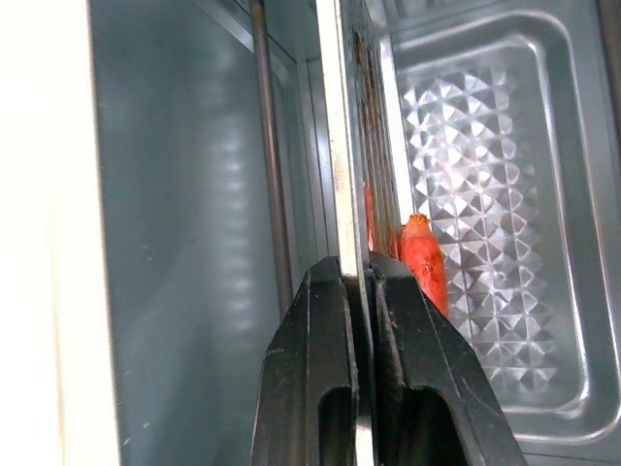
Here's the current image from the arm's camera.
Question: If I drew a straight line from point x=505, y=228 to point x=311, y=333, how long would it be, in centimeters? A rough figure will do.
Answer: 20 centimeters

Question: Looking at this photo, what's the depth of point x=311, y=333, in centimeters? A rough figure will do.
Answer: 7 centimeters

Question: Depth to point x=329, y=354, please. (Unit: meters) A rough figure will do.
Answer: 0.06 meters

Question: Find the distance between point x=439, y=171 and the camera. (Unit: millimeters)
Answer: 235 millimeters

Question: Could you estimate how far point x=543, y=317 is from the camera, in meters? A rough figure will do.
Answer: 0.21 meters

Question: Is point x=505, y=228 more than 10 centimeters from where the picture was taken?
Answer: yes

